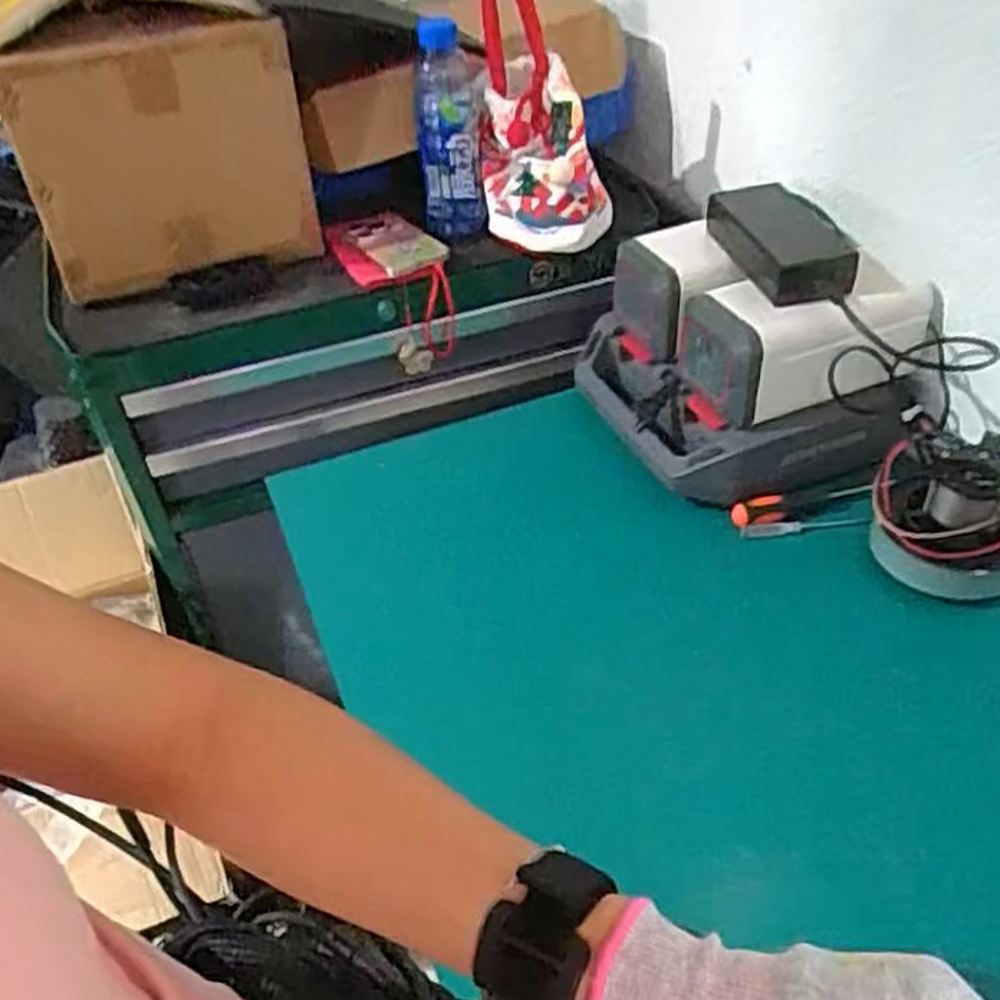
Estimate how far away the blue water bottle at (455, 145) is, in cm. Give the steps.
Endpoints: (442, 16), (454, 244)
Physical size ≈ 24.1 cm
Size in pixels = √((454 - 442)² + (244 - 16)²) = 228 px
Focal length ≈ 900 px
Distance = focal length · physical size / size in pixels = 900 · 24.1 / 228 = 95.1 cm
